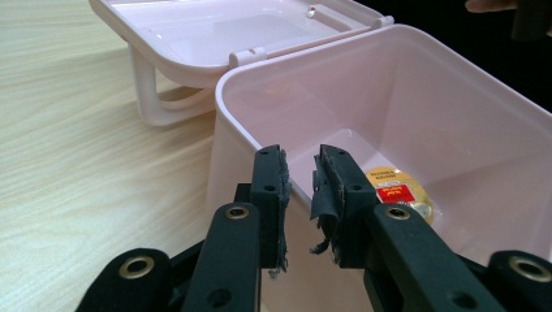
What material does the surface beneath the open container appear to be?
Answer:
It appears to be light-coloured wood or a wood-effect laminate.
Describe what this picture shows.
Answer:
A black two-fingered gripper is in front of an open pale pink container with a small item with a red and yellow label inside, on a light wood-look surface.
Tell me if the surface at (261, 152) is farther away than the surface at (384, 237).
Answer:
Yes.
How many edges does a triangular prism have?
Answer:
A triangular prism has nine edges.
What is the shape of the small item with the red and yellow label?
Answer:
Round
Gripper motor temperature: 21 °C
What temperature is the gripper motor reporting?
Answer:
21 °C
Checking: how far is the spot seen at (399, 189) from my camera right now?
Answer:
Approx. 260 mm.
